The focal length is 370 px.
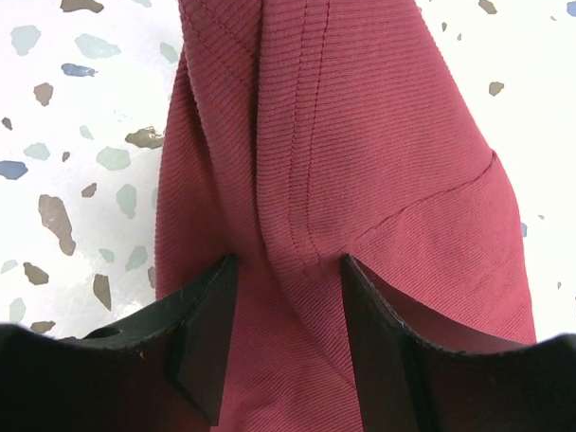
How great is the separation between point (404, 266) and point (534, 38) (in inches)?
7.61

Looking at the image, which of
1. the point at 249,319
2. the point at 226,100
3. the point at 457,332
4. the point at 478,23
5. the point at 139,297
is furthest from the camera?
the point at 478,23

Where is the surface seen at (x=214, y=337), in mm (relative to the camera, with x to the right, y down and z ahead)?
(-21, 35, 106)

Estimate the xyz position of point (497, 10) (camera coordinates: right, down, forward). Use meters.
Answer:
(0.133, -0.130, 0.234)

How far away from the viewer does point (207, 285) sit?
10.7 centimetres

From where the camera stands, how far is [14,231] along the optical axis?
0.575 feet

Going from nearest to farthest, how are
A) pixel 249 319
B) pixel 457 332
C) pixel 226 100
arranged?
pixel 457 332 < pixel 226 100 < pixel 249 319

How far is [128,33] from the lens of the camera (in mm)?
190

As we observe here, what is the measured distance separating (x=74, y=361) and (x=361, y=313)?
82mm

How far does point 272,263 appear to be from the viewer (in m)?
0.136

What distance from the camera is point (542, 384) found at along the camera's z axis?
0.118 ft

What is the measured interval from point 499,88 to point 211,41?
0.212 metres

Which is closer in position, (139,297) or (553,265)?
(139,297)

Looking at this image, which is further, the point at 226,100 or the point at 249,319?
the point at 249,319

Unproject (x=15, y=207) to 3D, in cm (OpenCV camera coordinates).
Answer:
(-12.9, -0.4, 17.6)

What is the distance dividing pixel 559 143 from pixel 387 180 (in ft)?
0.591

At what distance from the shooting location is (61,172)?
0.181m

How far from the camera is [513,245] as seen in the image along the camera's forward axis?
0.179 meters

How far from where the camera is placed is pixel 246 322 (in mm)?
165

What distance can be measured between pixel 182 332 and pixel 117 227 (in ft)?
0.414

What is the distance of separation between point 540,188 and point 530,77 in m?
0.072

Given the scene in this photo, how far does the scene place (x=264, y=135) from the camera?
0.334 ft

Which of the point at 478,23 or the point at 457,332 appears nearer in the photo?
the point at 457,332
